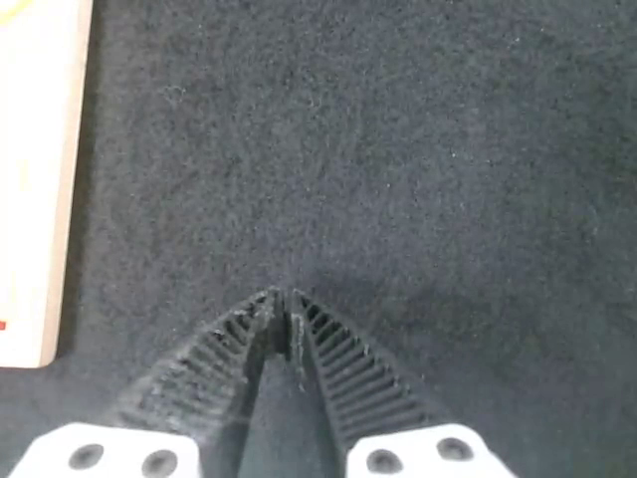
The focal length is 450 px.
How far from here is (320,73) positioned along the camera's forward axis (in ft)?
0.472

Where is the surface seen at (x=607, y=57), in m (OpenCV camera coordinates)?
(0.092, -0.055, 0.141)

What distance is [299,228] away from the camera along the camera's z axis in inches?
5.58

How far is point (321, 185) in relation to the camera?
0.467ft

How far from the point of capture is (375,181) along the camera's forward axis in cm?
14.2

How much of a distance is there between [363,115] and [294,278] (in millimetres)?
56

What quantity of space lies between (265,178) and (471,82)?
7.2 cm

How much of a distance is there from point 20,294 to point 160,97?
0.073 metres

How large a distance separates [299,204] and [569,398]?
0.338 feet

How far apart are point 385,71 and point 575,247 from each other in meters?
0.081

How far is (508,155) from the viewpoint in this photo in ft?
0.469

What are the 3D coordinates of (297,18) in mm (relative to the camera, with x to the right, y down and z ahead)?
(-5, -67, 143)

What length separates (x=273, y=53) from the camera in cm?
14.4

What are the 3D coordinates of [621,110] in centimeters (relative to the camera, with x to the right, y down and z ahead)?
(9.8, -3.9, 14.3)

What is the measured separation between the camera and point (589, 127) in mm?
143

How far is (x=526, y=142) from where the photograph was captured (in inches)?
5.63

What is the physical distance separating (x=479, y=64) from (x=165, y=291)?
12.2 centimetres

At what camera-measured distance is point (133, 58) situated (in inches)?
5.60
